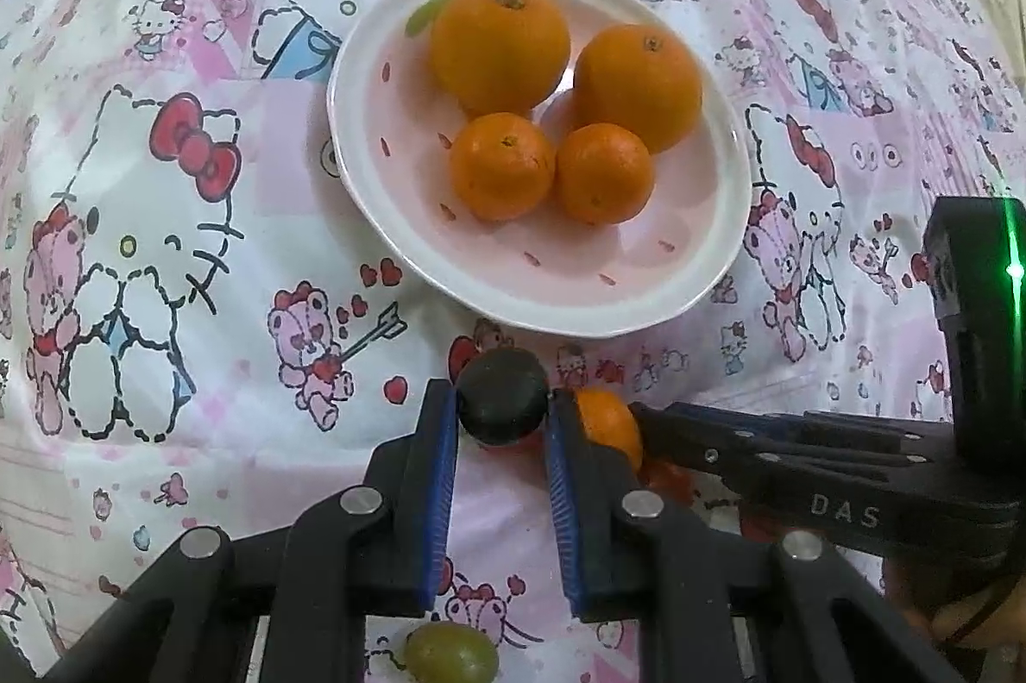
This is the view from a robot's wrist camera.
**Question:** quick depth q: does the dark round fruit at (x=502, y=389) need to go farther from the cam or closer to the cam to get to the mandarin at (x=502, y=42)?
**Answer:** farther

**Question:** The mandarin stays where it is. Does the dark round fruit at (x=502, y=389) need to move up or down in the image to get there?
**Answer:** up

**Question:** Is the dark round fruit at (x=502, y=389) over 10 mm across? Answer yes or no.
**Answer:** yes

